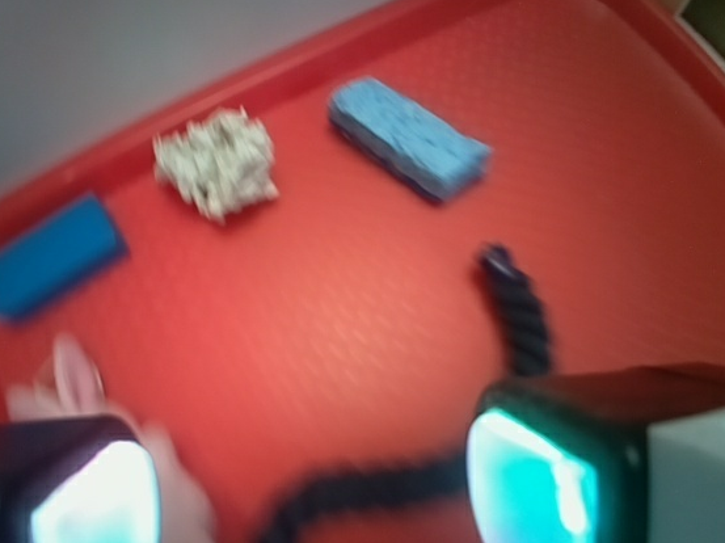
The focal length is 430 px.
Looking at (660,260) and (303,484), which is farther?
(660,260)

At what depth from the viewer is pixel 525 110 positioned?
0.718 feet

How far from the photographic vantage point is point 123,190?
0.630 feet

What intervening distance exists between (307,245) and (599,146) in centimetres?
14.9

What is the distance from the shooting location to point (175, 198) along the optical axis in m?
0.192

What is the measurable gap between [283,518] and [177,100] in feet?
0.603

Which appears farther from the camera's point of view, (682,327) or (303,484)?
(682,327)

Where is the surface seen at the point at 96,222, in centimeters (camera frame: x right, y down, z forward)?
(-11.5, -2.2, 17.6)

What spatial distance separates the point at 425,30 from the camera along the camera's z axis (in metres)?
0.233

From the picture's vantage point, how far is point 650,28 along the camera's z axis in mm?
242

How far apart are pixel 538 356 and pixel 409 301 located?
53 mm

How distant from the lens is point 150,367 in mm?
165

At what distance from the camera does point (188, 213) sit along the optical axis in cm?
19.0

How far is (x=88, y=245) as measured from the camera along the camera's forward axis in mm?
172

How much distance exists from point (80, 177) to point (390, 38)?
6.53 inches

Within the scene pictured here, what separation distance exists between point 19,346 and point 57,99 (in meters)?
0.106

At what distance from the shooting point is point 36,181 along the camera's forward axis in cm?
17.7

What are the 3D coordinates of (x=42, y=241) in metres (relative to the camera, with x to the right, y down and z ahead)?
(-0.139, -0.014, 0.172)

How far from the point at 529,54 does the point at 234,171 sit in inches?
6.70

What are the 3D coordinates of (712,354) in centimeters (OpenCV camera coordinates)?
(14.7, 3.4, 18.0)

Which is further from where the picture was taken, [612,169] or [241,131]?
[612,169]
